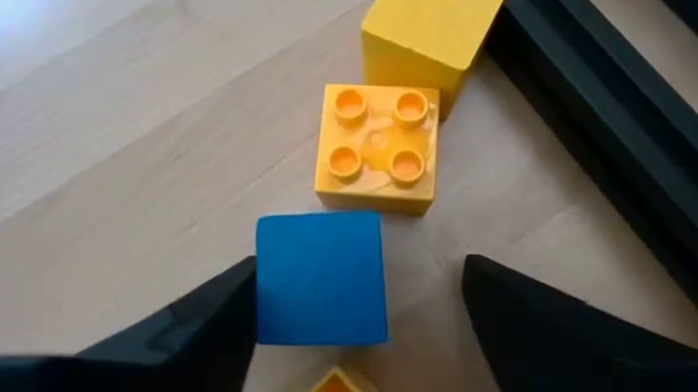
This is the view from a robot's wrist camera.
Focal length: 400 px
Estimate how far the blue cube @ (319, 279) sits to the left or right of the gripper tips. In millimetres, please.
Left 14 millimetres

